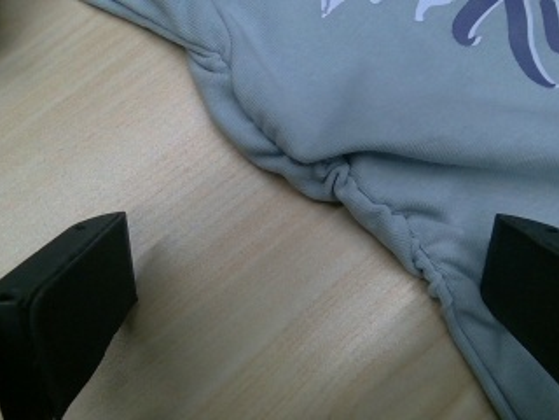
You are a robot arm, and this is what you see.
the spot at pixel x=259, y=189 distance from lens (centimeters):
10.6
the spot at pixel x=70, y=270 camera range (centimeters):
6.5
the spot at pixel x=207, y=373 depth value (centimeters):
9.3
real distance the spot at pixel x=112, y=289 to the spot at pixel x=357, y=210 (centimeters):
5.8
